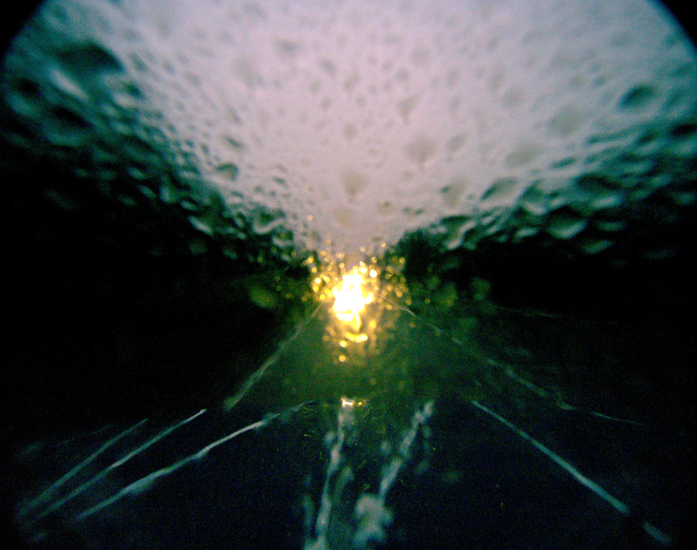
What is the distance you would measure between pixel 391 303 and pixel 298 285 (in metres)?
12.0

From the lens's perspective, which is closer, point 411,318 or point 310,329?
point 310,329

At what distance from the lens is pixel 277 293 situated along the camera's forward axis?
15767 millimetres

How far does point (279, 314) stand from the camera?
10.6 m

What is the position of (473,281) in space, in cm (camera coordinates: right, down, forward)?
(1472, 40, 2917)

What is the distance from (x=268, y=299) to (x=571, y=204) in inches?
1066

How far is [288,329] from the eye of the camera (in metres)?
8.09

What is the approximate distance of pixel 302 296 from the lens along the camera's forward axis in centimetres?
1754

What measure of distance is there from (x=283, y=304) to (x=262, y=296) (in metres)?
1.18

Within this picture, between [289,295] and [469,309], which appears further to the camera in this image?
[289,295]

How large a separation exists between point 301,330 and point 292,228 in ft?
108

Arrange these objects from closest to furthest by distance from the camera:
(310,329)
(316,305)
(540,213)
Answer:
1. (310,329)
2. (316,305)
3. (540,213)

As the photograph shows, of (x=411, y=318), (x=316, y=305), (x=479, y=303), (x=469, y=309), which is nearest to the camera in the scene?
(x=411, y=318)

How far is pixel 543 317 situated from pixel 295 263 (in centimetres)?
2581

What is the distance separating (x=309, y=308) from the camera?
522 inches

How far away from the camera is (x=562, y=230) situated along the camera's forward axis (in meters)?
22.6

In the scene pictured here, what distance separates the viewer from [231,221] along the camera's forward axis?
27.7 metres

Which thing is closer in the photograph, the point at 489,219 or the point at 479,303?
the point at 479,303

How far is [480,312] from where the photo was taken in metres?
9.74

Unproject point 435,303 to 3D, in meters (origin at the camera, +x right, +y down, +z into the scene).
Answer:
(4.60, 1.38, 13.12)

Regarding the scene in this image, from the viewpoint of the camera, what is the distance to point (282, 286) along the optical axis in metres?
19.8

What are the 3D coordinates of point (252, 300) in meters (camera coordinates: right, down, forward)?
(-4.64, 1.08, 11.72)

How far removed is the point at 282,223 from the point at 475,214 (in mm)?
28709
